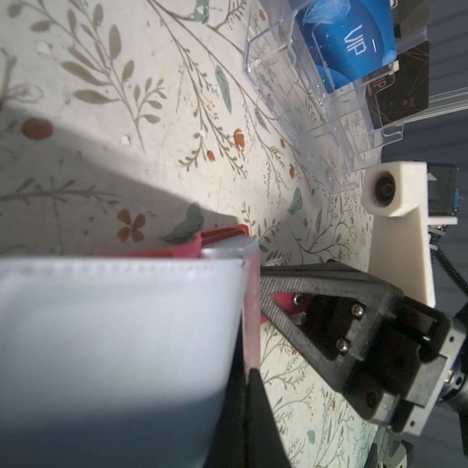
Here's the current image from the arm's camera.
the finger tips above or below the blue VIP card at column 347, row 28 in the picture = below
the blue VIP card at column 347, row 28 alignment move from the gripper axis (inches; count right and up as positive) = [2.8, 4.9]
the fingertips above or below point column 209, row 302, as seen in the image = below
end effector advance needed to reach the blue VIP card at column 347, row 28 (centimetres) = 15.7
